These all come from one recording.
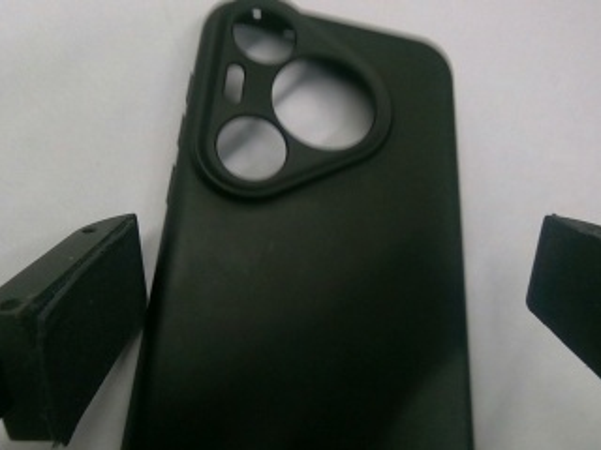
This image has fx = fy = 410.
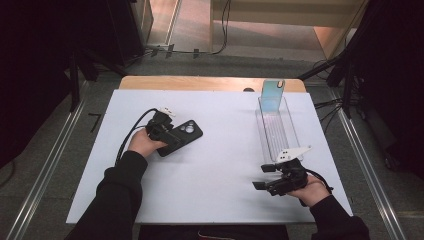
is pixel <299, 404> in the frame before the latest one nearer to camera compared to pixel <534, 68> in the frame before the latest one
Yes
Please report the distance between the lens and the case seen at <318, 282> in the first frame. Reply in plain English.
About 101 mm.
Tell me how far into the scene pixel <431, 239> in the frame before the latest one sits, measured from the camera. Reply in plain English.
Depth: 111 mm.
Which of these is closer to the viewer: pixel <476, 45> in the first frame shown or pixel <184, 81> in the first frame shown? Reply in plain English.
It's pixel <184, 81> in the first frame shown.
